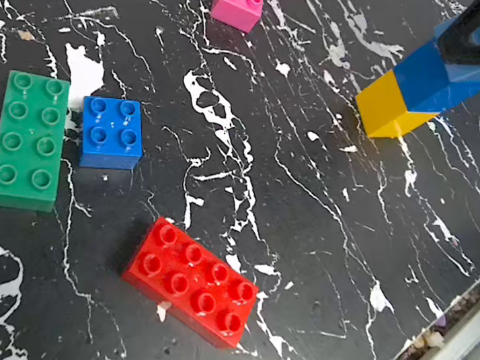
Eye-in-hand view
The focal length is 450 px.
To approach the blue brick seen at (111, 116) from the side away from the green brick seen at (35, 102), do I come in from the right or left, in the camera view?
Right.
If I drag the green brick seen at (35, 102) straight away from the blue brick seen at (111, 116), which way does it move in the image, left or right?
Left.
